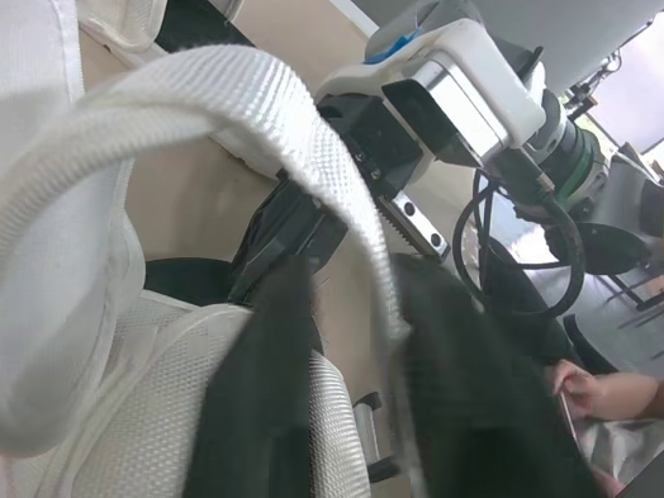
Q1. Can you measure the raised white strap at (221, 90) to the point at (31, 485)? Tell me briefly.
A1. I'd say 3.3 inches.

Q2. depth check: the point at (237, 364) vs the point at (466, 151), which is farther
Tell me briefly.
A2. That's the point at (466, 151).

Q3. distance camera the raised white strap at (221, 90)
Tell me briefly.
A3. I'd say 2.4 inches.

Q4. For this photo, is the point at (344, 167) or the point at (378, 134) closer to the camera? Tell me briefly.
A4. I'd say the point at (344, 167).

Q5. I'd like the distance from the camera to the point at (240, 164). Tell me briefly.
A5. It's 11.6 inches away.

Q6. Which one is closer to the lens, the point at (31, 485) or the point at (318, 190), in this image? Tell me briefly.
A6. The point at (318, 190) is in front.

Q7. If I drew a straight line from the point at (466, 151) to the point at (318, 190), how long would it be? Tell me briefly.
A7. About 4.7 inches, straight-line.

